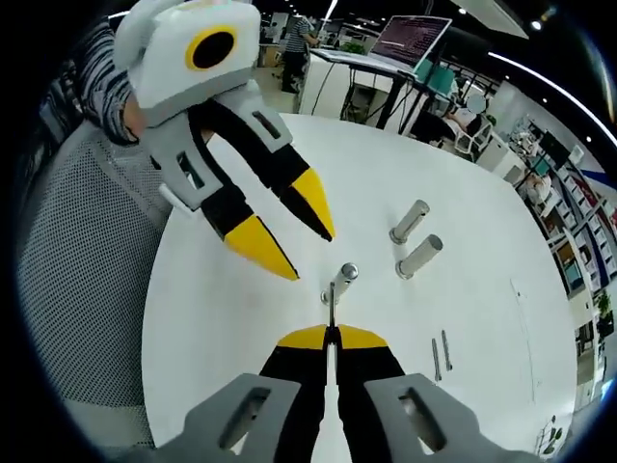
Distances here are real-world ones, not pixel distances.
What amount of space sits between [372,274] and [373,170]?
20.3 centimetres

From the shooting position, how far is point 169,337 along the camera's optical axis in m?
0.133

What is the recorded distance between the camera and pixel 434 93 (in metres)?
1.170

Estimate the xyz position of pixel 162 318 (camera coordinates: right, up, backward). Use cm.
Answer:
(-15.2, -7.9, -14.0)

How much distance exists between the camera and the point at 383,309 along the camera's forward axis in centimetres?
19.6

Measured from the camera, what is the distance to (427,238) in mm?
183

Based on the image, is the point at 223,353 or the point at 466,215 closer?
the point at 223,353

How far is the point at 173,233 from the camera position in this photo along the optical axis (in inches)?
7.57

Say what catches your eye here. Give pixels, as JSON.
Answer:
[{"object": "thin cotter pin", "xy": [332, 304]}]

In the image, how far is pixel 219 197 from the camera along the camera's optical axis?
0.097 metres

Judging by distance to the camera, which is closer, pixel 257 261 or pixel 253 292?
pixel 257 261

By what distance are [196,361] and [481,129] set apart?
9.634 ft

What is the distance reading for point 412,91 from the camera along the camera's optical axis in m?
1.440

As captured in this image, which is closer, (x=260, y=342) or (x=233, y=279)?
(x=260, y=342)

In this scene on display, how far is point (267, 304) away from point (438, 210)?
312 mm

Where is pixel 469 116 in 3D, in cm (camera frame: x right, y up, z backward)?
(174.5, 141.9, -161.1)

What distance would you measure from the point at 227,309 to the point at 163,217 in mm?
163

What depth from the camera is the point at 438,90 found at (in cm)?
112.1
